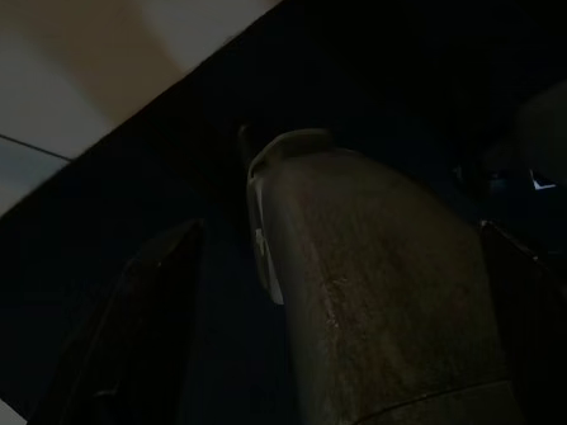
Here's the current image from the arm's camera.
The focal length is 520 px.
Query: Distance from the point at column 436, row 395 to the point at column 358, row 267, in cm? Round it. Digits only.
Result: 4
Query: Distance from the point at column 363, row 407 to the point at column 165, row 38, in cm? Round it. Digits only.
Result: 53
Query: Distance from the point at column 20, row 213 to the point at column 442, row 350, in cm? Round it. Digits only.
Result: 58
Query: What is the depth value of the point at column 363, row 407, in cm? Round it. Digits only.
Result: 11
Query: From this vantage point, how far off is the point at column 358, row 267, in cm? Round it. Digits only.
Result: 14
